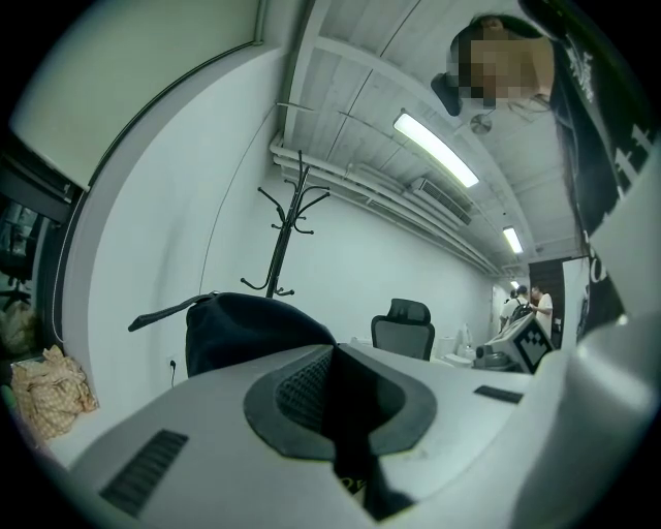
Between the spot at pixel (264, 278) and the coat stand at (281, 238), the lens is nearest to the coat stand at (281, 238).
Between the spot at pixel (431, 228) and the spot at pixel (383, 194), the lens is nearest to the spot at pixel (383, 194).
Between the spot at pixel (341, 198) and the spot at pixel (338, 123), the lens is nearest to the spot at pixel (338, 123).
